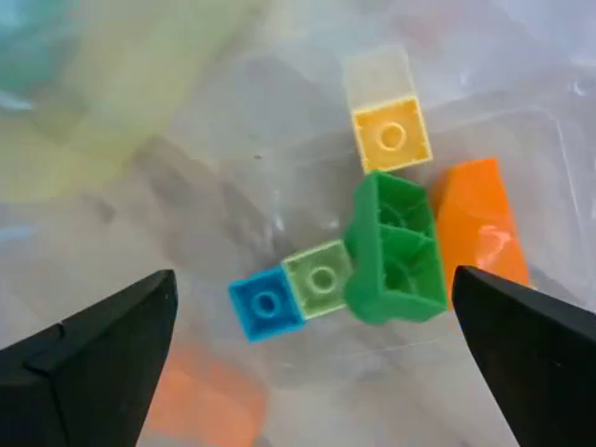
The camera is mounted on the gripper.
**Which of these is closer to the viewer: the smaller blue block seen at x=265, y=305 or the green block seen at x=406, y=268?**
The green block.

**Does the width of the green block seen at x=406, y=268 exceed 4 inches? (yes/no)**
No.

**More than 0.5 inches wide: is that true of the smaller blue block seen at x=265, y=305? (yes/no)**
Yes.

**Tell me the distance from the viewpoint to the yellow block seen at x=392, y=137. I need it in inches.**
Approximately 8 inches.

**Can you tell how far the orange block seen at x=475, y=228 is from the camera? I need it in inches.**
Approximately 7 inches.

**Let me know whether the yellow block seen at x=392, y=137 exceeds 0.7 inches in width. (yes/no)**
Yes.

